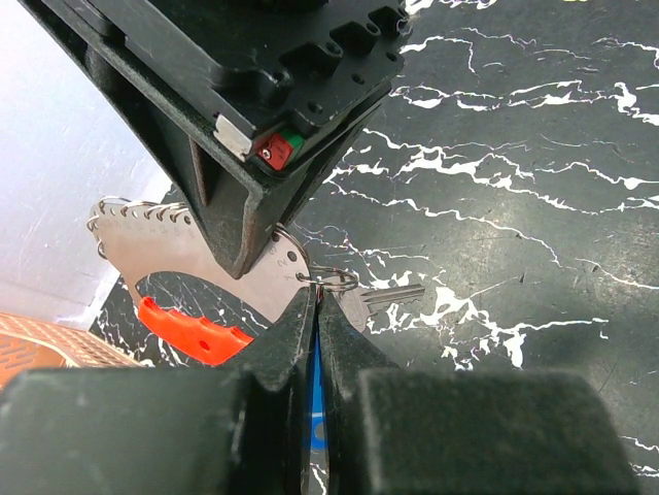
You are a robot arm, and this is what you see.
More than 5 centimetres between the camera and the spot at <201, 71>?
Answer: yes
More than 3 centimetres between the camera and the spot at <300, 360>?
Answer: yes
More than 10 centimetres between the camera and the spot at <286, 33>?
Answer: no
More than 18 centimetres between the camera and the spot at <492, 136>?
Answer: yes
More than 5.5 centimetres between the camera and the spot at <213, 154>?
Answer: yes
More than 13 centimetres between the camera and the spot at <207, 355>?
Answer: yes
